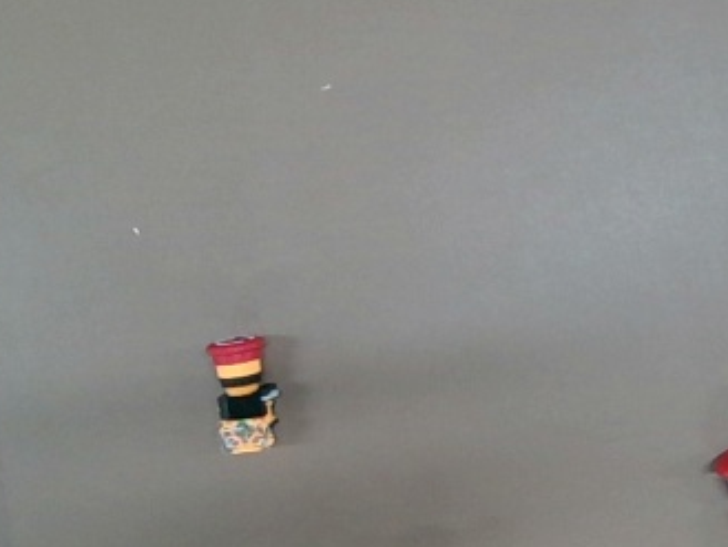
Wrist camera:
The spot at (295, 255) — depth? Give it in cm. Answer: about 61.6 centimetres
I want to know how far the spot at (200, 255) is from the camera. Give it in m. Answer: about 0.628 metres
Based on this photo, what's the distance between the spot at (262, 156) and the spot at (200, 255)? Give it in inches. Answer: about 3.2 inches
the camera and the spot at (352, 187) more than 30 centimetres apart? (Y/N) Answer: Y
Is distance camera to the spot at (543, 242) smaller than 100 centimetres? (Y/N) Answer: Y
